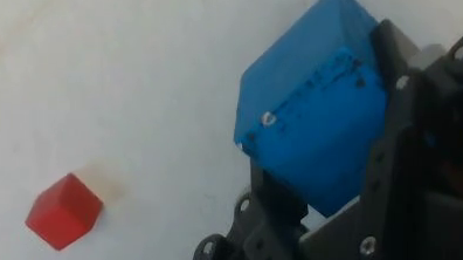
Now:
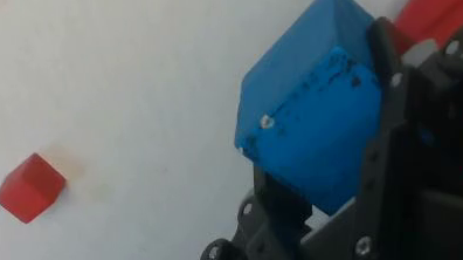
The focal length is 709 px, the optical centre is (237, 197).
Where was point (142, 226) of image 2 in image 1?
[180, 254]
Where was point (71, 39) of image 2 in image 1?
[123, 53]
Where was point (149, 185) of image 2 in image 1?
[193, 212]
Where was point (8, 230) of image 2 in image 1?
[37, 256]
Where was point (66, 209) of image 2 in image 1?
[98, 233]
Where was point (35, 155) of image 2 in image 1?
[71, 175]
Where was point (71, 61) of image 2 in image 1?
[120, 77]
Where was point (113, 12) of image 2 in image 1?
[173, 26]
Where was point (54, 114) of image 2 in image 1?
[95, 133]
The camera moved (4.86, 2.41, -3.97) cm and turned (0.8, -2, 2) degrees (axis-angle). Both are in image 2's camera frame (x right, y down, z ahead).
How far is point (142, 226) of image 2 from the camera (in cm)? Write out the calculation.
In image 1: (180, 254)
Lens distortion: small
With the camera's turn undone = (180, 254) rotated by (-0.8, 2, -2) degrees = (207, 265)
Parallax in x = 207 - 142 = 65 px
Pixels from centre = 207 - 237 = -30 px
Depth = (focal length * move right - pixels from centre * move ahead) / parallax = (709 * 4.86 - (-30) * (-3.97)) / 65 = (3445.74 - 119.1) / 65 = 3326.64 / 65 = 51.2 cm
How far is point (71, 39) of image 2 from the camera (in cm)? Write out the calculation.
In image 1: (123, 53)
Lens distortion: small
With the camera's turn undone = (123, 53) rotated by (-0.8, 2, -2) degrees = (144, 68)
Parallax in x = 144 - 71 = 73 px
Pixels from centre = 144 - 237 = -93 px
Depth = (focal length * move right - pixels from centre * move ahead) / parallax = (709 * 4.86 - (-93) * (-3.97)) / 73 = (3445.74 - 369.21) / 73 = 3076.53 / 73 = 42.1 cm
